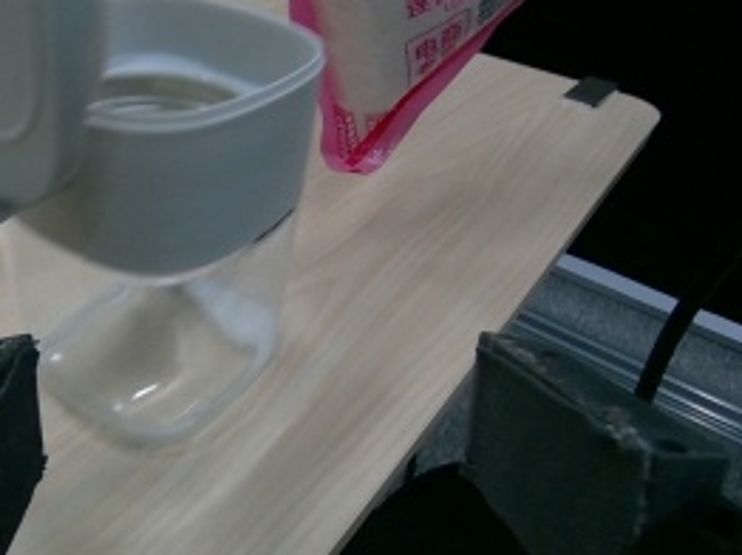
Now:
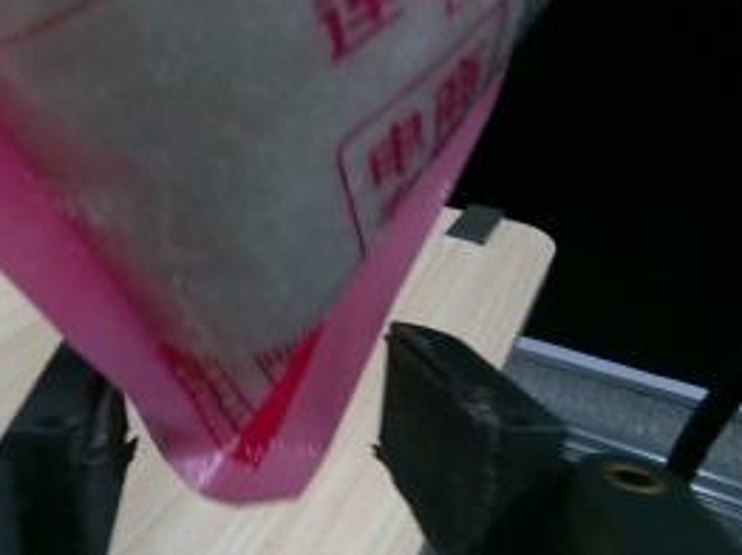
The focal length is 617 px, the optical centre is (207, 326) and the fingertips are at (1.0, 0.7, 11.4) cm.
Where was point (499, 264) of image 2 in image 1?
[607, 126]
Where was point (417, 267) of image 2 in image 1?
[535, 117]
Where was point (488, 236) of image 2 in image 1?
[601, 102]
